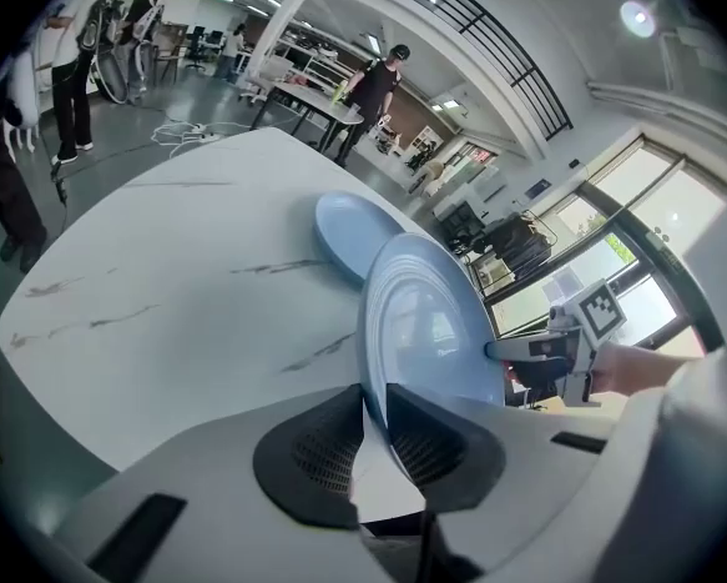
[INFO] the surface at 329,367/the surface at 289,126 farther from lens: The surface at 289,126.
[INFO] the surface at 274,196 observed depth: 297 millimeters.
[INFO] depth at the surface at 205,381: 131 millimeters.
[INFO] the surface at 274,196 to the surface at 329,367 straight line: 293 millimeters.
